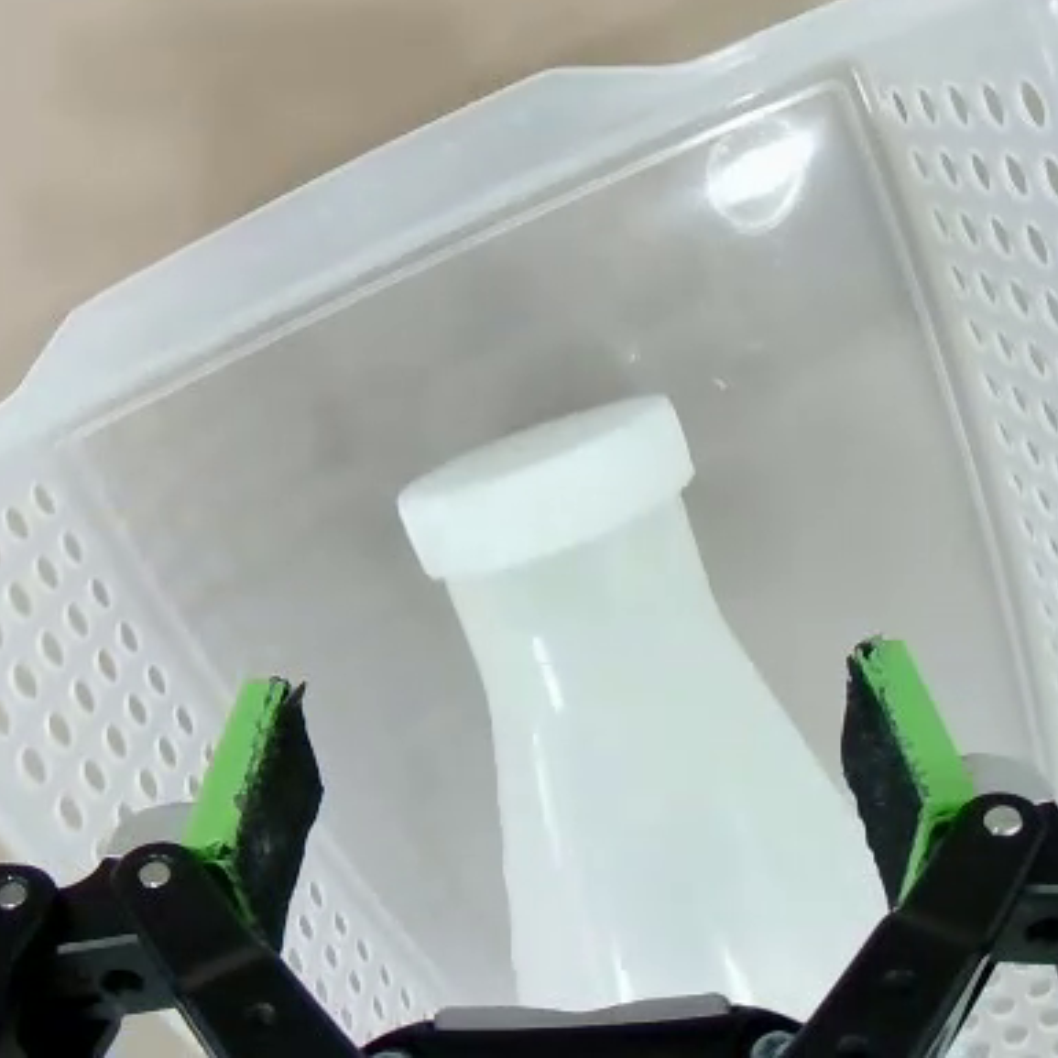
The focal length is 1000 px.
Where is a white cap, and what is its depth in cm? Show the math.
Position in the image: (542, 493)
Opposite edges: (411, 537), (685, 439)
Apparent size = √((685 − 411)² + (537 − 439)²) = 291 px
Real size ≈ 4.9 cm
Distance from the camera = focal length × real size / apparent size = 1000 × 4.9 / 291 = 16.8 cm
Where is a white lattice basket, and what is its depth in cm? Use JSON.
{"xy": [853, 232], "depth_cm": 19.1}
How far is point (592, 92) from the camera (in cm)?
11.5
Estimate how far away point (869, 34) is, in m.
0.114
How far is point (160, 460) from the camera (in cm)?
20.5
